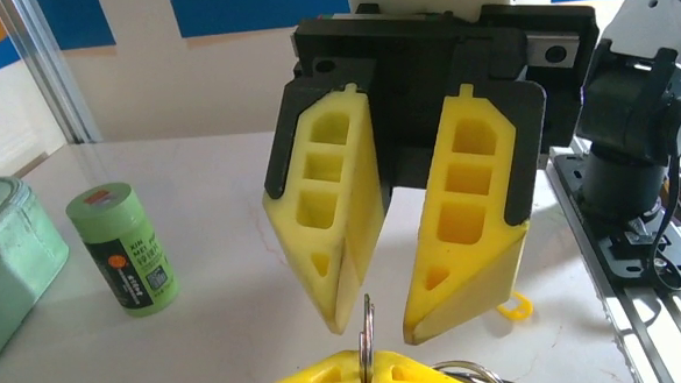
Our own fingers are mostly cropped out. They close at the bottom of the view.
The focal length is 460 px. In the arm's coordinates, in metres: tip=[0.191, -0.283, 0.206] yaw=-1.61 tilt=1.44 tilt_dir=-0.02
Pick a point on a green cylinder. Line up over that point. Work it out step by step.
Green cylinder: at (107, 214)
Spot straight below the gripper: below the picture
Error right in the picture ≈ -0.203 m
Error up in the picture ≈ 0.219 m
Picture right, in the arm's axes = (cos(yaw), sin(yaw)) = (cos(-1.61), sin(-1.61)) = (-0.039, -0.999)
Picture up, in the arm's axes = (-sin(yaw), cos(yaw)) = (0.999, -0.039)
Move = error right * picture right + error up * picture up = -0.203 * (-0.039, -0.999) + 0.219 * (0.999, -0.039) = (0.227, 0.194) m
Target = tip + move = (0.191, -0.283) + (0.227, 0.194) = (0.418, -0.089) m
Distance to move = sqrt(0.227^2 + 0.194^2) = 0.299 m
Lined up before the move (within 0.02 m)? 0.299 >= 0.02, so no
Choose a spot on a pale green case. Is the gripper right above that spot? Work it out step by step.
Pale green case: at (27, 252)
Spot straight below the gripper: below the picture
Error right in the picture ≈ -0.326 m
Error up in the picture ≈ 0.261 m
Picture right, in the arm's axes = (cos(yaw), sin(yaw)) = (cos(-1.61), sin(-1.61)) = (-0.039, -0.999)
Picture up, in the arm's axes = (-sin(yaw), cos(yaw)) = (0.999, -0.039)
Move = error right * picture right + error up * picture up = -0.326 * (-0.039, -0.999) + 0.261 * (0.999, -0.039) = (0.273, 0.315) m
Target = tip + move = (0.191, -0.283) + (0.273, 0.315) = (0.464, 0.032) m
Distance to move = sqrt(0.273^2 + 0.315^2) = 0.417 m
Lined up (within 0.02 m)? 0.417 >= 0.02, so no
